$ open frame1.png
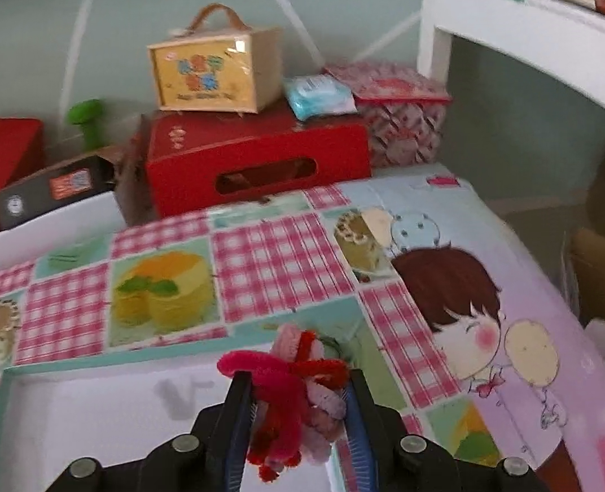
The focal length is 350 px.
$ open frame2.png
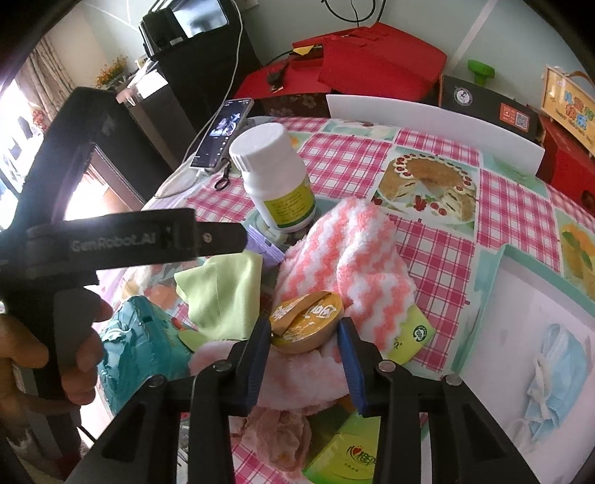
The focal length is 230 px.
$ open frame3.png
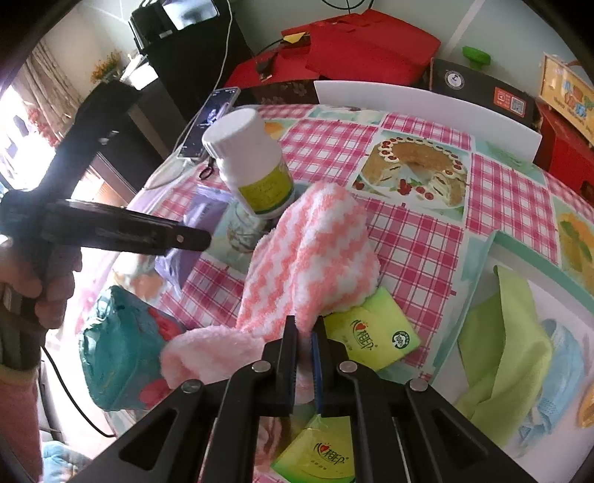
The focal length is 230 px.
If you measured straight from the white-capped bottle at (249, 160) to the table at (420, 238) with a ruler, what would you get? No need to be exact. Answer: 151 millimetres
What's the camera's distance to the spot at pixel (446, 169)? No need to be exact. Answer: 193 millimetres
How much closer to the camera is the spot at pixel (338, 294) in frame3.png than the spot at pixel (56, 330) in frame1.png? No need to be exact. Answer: 167 millimetres
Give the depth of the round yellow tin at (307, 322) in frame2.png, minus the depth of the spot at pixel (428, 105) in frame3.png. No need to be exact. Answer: -123 millimetres
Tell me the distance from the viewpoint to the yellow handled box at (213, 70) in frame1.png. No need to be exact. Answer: 483 millimetres
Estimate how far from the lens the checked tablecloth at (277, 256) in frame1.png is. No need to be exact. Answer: 351 millimetres
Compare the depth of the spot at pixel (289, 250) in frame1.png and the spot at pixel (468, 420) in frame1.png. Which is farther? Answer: The spot at pixel (289, 250) in frame1.png
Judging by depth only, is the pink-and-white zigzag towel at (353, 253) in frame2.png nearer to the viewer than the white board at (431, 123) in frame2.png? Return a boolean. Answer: True
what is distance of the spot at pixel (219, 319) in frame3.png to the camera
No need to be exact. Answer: 183 millimetres
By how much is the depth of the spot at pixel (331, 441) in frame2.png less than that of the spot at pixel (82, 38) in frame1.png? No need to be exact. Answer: 369 millimetres
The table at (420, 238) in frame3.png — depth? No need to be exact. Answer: 171 millimetres
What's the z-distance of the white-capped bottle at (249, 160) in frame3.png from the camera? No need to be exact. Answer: 160 millimetres
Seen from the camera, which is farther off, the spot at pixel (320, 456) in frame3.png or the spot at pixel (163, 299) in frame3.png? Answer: The spot at pixel (163, 299) in frame3.png
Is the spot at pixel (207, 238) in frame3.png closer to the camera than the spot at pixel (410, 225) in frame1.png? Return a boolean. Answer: True
